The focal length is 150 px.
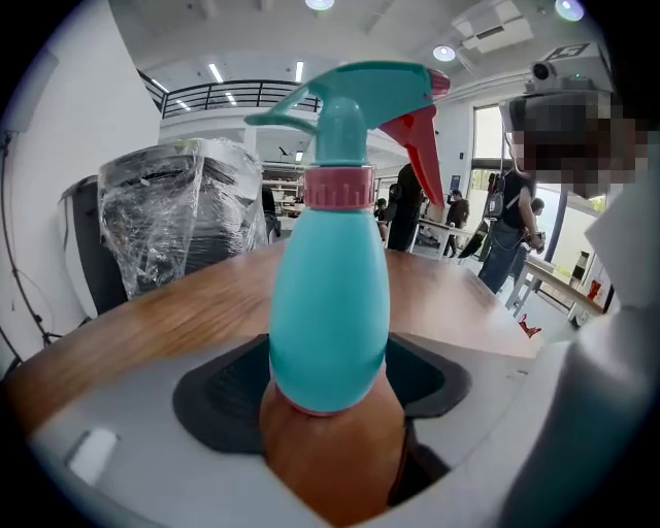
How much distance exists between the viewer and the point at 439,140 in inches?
133.75

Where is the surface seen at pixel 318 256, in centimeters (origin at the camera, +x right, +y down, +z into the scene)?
(-0.4, -0.1, 6.0)

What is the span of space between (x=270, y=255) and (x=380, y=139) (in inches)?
165.54

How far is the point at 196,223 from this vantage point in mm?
338

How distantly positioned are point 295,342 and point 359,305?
32mm

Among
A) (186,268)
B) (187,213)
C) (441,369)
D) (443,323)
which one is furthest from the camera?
(186,268)

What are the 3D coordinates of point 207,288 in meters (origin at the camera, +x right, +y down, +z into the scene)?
(-0.185, 0.043, 0.199)

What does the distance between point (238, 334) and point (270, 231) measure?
4.103 ft

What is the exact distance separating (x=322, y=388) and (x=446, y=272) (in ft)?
1.439

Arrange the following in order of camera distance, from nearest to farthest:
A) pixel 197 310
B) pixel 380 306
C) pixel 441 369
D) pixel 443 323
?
pixel 441 369 → pixel 380 306 → pixel 197 310 → pixel 443 323

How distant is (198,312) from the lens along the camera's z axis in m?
0.152

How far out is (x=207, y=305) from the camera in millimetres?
167

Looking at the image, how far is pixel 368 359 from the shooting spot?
0.206ft

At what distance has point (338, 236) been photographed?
59 mm

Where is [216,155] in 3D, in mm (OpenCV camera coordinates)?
(-280, -258, 290)

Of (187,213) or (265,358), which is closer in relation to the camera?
(265,358)

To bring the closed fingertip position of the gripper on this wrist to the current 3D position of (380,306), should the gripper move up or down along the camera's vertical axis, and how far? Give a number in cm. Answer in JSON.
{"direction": "up", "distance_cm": 3.3}

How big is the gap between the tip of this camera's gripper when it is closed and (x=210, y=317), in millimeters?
155

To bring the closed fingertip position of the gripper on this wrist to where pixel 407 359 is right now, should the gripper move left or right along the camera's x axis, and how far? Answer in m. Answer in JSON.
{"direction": "right", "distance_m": 0.027}

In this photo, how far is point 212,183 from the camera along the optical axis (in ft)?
1.092

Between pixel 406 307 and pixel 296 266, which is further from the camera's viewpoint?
pixel 406 307

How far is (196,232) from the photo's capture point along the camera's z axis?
1.135ft

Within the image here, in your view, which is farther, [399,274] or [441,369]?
[399,274]

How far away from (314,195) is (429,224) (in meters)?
2.310

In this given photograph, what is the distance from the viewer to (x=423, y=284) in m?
0.294

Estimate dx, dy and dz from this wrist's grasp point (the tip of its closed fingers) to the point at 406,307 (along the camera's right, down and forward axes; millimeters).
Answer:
(110, 20, 109)

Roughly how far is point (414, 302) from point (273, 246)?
0.350 meters
